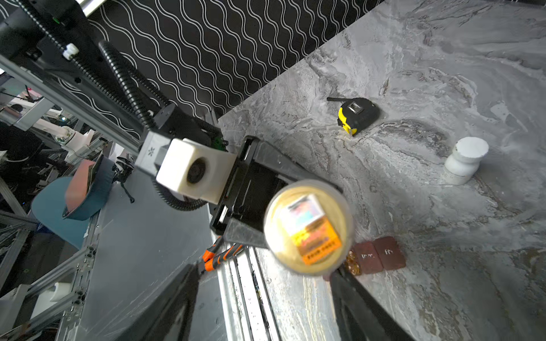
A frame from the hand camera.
1. Which direction word would mislead someone about where the yellow-black tape measure is relative to the small white bottle near (x=471, y=148), left or right?
right
2. Suppose a depth sensor's output is colored so far things are bright and near things are dark. Which of the yellow-black tape measure or the small white bottle near (x=471, y=148) shows up darker?
the small white bottle
3. If the yellow-black tape measure and the small white bottle near (x=471, y=148) were towed in a line straight toward the camera, would the yellow-black tape measure be in front?
no
4. If the robot was trying to centre the yellow-black tape measure, did its aim overshoot to the right?
no
